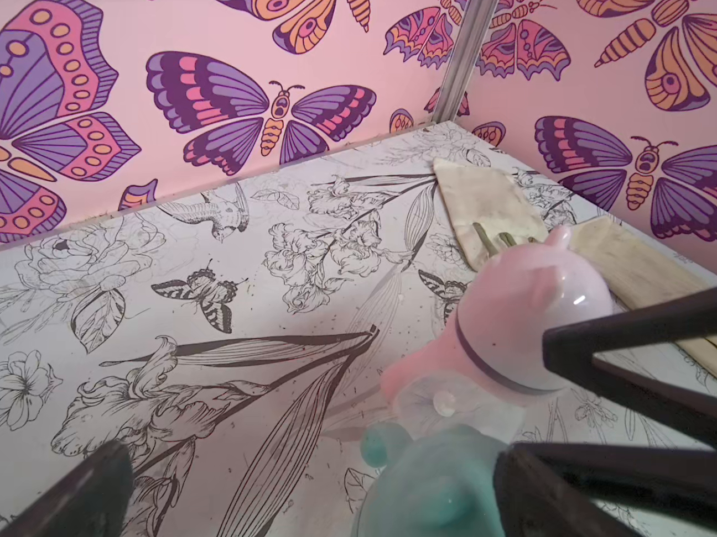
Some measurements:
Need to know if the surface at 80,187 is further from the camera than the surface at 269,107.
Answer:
nope
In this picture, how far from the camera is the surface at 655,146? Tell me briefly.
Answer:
About 584 mm from the camera.
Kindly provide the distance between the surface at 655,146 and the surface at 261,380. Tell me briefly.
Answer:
~627 mm
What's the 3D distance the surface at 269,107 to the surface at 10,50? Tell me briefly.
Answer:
Best guess: 287 mm.
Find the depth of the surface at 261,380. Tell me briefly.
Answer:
Around 318 mm.
